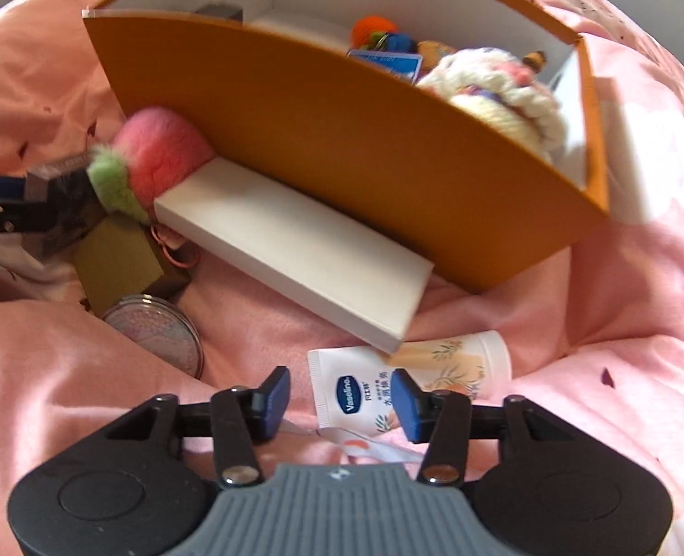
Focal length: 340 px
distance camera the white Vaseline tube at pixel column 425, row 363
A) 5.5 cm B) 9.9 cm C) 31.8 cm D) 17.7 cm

D) 17.7 cm

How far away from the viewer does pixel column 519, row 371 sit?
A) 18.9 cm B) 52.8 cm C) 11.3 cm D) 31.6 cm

A) 18.9 cm

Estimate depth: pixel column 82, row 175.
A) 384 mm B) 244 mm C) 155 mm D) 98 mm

C) 155 mm

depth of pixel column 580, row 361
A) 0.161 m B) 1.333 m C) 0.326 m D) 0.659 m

A) 0.161 m

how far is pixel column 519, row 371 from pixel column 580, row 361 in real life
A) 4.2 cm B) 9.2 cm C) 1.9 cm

A) 4.2 cm

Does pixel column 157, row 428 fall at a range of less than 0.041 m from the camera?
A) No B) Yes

A) No

